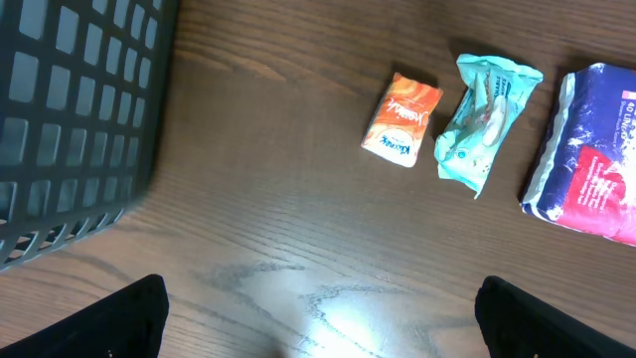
Q1. Tool tip moves 5 inches along its heading. Still short of the little orange packet seen at <394, 137> afterwards? True or false?
A1. true

Q2. Lateral shift needed to align the end effector with the teal wrapper packet seen at <502, 81>?
A2. right 6 inches

Q3. Tell me whether the jaws would still fall short of the teal wrapper packet seen at <502, 81> once pushed 20 inches along their axis. True or false?
A3. false

Q4. To grab the little orange packet seen at <394, 137>, do I steer left or right?
A4. right

